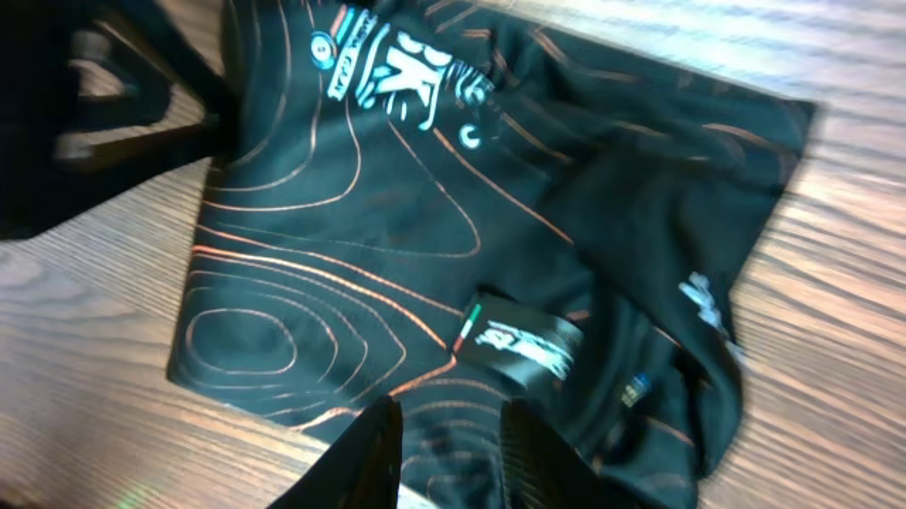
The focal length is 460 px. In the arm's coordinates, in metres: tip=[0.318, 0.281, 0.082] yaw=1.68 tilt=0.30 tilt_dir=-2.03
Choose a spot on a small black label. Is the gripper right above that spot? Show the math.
Small black label: pixel (520, 341)
Where the gripper would land: (508, 283)
Offset right in the picture ≈ 0.006 m
Offset up in the picture ≈ -0.022 m
Picture right, in the arm's axes = (cos(yaw), sin(yaw)) = (cos(1.68), sin(1.68)) = (-0.109, 0.994)
Picture up, in the arm's axes = (-sin(yaw), cos(yaw)) = (-0.994, -0.109)
Move = offset right × picture right + offset up × picture up = 0.006 × (-0.109, 0.994) + (-0.022) × (-0.994, -0.109) = (0.021, 0.008) m
Goal = tip + move = (0.318, 0.281) + (0.021, 0.008) = (0.339, 0.289) m
Distance to move = √(0.021² + 0.008²) = 0.022 m
Lined up (within 0.02 m)? 0.022 ≥ 0.02, so no
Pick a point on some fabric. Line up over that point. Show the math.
Fabric: pixel (483, 154)
Where the gripper would land: (508, 283)
Offset right in the picture ≈ -0.012 m
Offset up in the picture ≈ 0.049 m
Picture right, in the arm's axes = (cos(yaw), sin(yaw)) = (cos(1.68), sin(1.68)) = (-0.109, 0.994)
Picture up, in the arm's axes = (-sin(yaw), cos(yaw)) = (-0.994, -0.109)
Move = offset right × picture right + offset up × picture up = -0.012 × (-0.109, 0.994) + 0.049 × (-0.994, -0.109) = (-0.047, -0.017) m
Goal = tip + move = (0.318, 0.281) + (-0.047, -0.017) = (0.271, 0.264) m
Distance to move = √((-0.047)² + (-0.017)²) = 0.050 m
Lined up before the move (within 0.02 m)? 0.050 ≥ 0.02, so no
